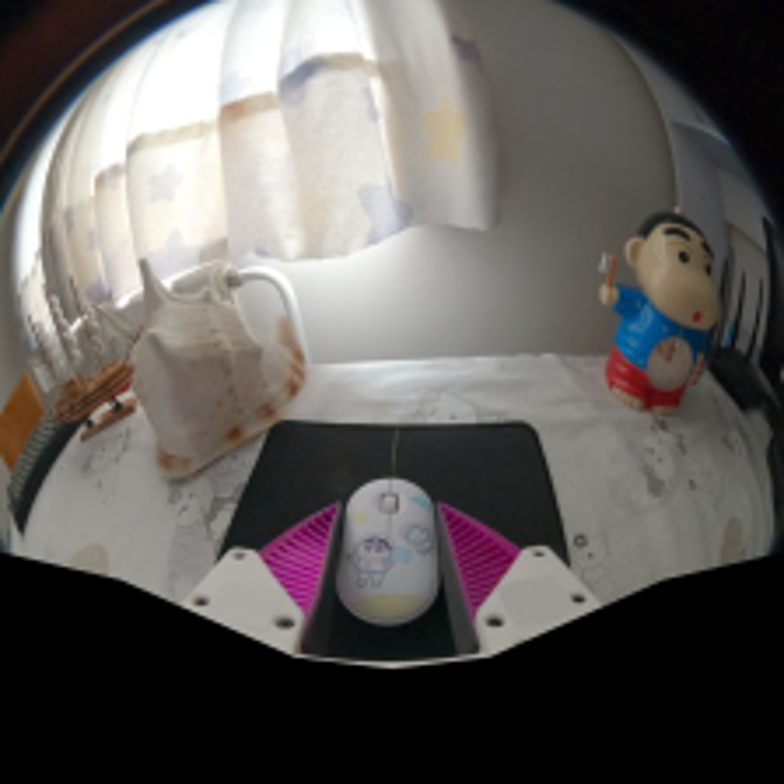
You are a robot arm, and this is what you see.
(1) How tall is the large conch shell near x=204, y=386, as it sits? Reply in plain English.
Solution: It stands 14.4 cm high.
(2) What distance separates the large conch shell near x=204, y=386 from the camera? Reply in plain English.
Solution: About 22.3 cm.
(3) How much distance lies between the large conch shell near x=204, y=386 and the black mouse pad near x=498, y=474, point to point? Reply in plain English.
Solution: approx 25.2 cm
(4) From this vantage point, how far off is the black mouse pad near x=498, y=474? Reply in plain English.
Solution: Estimated at 22.7 cm.
